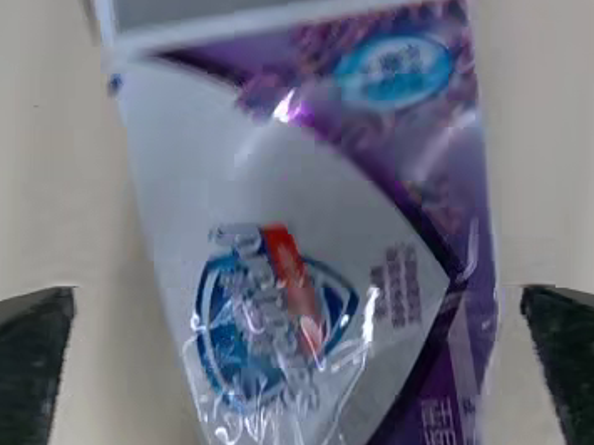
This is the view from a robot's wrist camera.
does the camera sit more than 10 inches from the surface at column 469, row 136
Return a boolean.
False
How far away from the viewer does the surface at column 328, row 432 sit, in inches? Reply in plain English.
Along the camera's viewing axis, the surface at column 328, row 432 is 4.6 inches out.
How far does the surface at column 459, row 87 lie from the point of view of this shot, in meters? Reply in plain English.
The depth of the surface at column 459, row 87 is 0.126 meters.
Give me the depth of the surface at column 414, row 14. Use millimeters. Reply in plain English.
From the lens, the surface at column 414, row 14 is about 127 millimeters away.
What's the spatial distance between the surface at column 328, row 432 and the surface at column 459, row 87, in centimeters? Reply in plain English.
Measured point to point, the surface at column 328, row 432 and the surface at column 459, row 87 are 6.8 centimeters apart.
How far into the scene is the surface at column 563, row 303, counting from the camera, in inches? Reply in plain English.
From the viewpoint of this photo, the surface at column 563, row 303 is 3.8 inches away.
